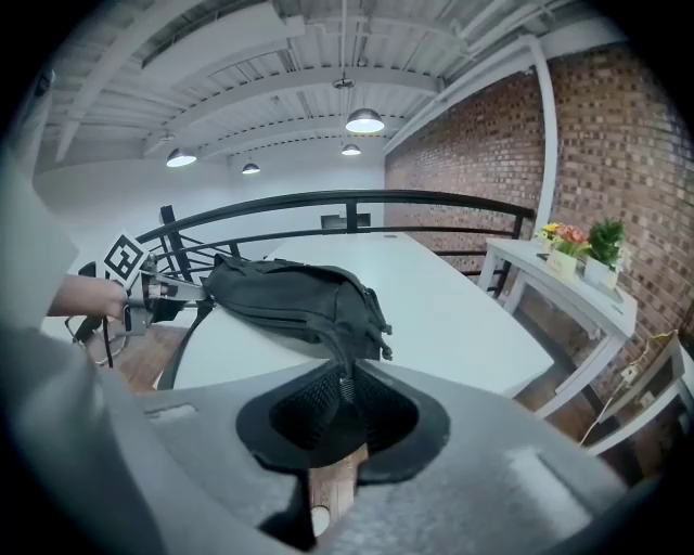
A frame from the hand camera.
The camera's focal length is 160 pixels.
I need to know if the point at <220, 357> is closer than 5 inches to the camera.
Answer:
No
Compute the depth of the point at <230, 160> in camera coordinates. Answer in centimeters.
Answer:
418.9 centimeters
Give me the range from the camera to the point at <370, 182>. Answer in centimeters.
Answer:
544.1 centimeters
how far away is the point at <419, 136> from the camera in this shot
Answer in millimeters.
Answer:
2590 millimeters
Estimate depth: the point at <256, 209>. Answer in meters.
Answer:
0.848 meters
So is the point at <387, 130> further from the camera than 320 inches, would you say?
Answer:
No
